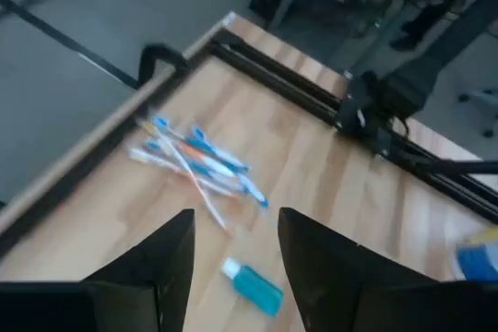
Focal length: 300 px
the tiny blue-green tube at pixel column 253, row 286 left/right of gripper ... right
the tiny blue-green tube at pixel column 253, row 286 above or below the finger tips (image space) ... below
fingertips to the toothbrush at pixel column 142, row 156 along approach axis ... 35.1 cm
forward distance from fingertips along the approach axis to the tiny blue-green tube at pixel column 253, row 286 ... 22.0 cm
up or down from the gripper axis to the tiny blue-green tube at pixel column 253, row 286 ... down
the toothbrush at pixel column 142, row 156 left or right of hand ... left
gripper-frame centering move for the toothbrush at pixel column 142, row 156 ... left 12.2 cm / down 8.6 cm
